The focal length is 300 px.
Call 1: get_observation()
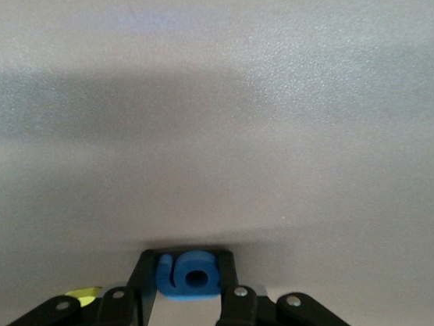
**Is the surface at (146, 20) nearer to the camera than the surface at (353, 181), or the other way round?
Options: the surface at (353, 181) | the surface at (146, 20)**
the surface at (146, 20)

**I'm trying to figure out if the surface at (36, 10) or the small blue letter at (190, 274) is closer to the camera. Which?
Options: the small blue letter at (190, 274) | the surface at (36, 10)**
the surface at (36, 10)

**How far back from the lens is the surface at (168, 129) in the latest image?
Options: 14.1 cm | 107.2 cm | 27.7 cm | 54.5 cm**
14.1 cm

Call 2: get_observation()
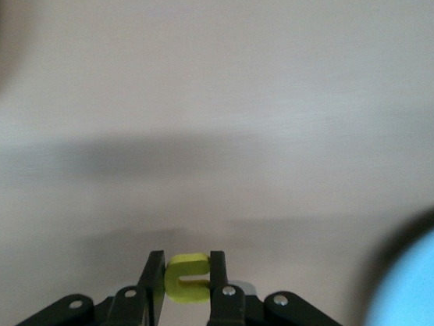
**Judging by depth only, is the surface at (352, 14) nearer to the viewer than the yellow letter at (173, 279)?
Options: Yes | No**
No

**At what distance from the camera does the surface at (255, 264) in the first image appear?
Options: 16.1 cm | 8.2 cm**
16.1 cm

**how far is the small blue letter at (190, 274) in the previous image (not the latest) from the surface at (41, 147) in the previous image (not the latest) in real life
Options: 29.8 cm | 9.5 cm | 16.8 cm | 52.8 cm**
9.5 cm

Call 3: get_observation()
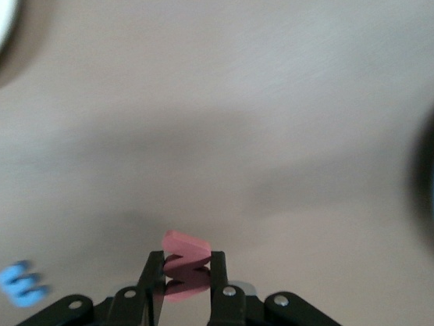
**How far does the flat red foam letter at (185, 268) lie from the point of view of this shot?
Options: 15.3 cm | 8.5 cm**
15.3 cm

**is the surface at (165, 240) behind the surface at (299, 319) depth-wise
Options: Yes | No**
Yes

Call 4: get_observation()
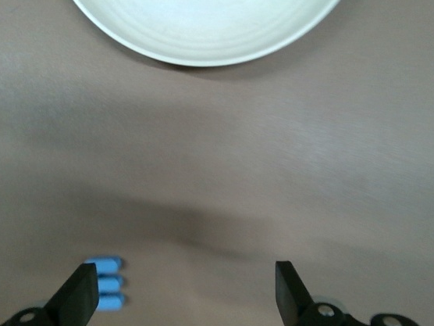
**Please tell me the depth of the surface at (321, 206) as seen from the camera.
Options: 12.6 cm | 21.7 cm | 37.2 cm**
21.7 cm

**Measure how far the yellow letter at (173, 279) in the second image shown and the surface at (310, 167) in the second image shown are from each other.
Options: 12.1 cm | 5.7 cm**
12.1 cm

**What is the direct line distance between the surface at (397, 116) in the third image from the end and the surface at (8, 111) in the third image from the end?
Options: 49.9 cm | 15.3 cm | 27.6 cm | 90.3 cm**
27.6 cm

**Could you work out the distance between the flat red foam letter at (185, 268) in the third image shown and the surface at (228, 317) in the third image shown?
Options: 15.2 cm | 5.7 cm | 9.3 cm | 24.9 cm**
5.7 cm

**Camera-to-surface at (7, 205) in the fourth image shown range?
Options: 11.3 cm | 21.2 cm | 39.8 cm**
21.2 cm

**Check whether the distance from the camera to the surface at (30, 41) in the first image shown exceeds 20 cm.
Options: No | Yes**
No

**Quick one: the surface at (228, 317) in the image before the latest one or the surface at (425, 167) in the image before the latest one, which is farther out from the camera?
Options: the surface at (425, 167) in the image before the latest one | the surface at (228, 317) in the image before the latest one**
the surface at (425, 167) in the image before the latest one

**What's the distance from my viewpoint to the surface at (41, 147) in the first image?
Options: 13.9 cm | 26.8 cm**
13.9 cm

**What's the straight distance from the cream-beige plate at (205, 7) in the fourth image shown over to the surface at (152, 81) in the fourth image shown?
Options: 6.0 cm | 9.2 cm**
6.0 cm

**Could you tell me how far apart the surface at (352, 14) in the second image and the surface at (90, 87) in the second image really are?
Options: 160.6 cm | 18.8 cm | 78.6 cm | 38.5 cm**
18.8 cm

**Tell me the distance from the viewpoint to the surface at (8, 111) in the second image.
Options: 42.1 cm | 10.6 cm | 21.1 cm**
21.1 cm

